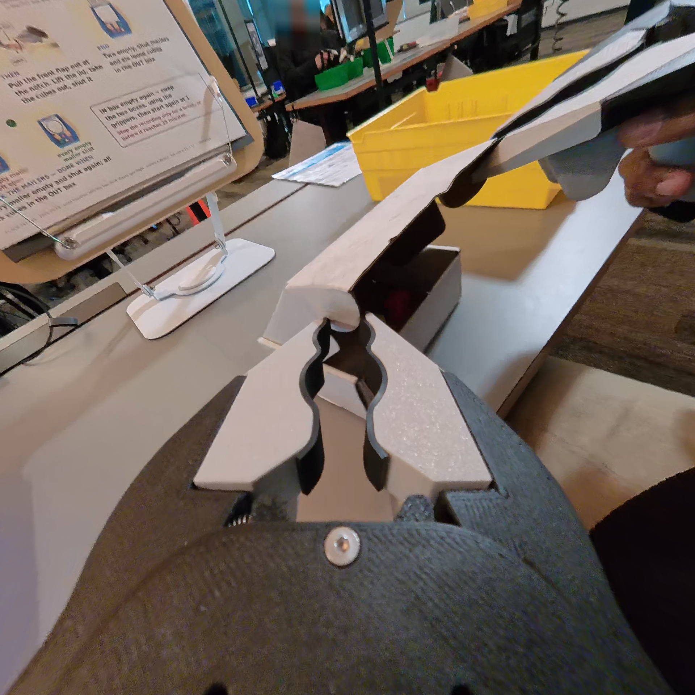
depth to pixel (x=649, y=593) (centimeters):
14.1
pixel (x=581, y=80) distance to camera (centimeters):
16.6
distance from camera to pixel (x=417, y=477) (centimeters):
6.6
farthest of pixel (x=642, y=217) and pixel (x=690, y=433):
pixel (x=642, y=217)
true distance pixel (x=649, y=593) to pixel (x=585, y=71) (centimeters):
27.6
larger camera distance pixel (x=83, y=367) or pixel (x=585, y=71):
pixel (x=83, y=367)
